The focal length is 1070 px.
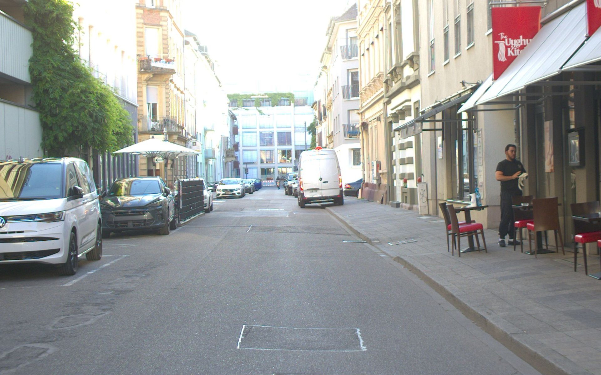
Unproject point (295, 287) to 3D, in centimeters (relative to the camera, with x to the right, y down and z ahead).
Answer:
(-4, 138, 1427)

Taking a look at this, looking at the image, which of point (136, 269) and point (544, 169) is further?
point (544, 169)

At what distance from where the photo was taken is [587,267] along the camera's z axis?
560 inches

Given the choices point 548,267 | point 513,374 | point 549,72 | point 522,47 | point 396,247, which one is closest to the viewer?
point 513,374

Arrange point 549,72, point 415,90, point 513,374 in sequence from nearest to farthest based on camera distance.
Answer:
point 513,374 < point 549,72 < point 415,90

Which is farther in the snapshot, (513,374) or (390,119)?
(390,119)

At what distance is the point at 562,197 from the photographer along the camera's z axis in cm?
1724

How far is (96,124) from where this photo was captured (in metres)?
32.9

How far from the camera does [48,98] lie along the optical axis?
32.4m

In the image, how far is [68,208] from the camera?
1638cm

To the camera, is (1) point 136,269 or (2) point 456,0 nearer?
(1) point 136,269

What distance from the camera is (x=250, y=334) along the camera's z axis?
1028cm

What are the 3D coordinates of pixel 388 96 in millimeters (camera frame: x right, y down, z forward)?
(3867, -3752, 46224)

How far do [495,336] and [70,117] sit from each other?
24.1 metres

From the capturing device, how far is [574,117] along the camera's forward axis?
1706 centimetres

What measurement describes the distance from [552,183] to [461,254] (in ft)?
7.64

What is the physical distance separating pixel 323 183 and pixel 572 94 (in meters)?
31.9

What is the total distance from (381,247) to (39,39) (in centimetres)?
1411

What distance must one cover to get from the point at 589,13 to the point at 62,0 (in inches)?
835

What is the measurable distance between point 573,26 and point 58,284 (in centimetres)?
828

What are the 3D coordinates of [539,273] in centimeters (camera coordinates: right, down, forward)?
(317, 118, 1408)

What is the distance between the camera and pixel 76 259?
16433 millimetres

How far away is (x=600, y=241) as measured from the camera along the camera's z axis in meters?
13.1
